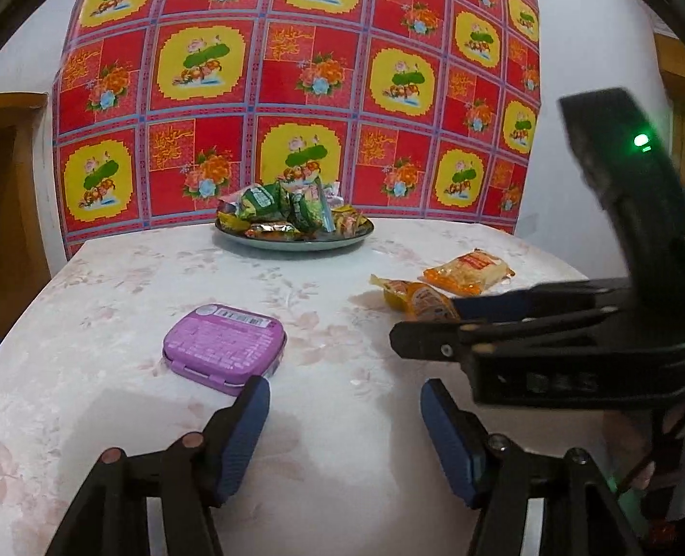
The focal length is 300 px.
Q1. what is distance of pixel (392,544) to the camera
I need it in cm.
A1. 6.4 centimeters.

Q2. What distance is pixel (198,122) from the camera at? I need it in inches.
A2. 12.3 inches.

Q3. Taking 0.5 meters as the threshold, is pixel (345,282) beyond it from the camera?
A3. Nope.

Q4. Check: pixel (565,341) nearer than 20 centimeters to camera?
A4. Yep.

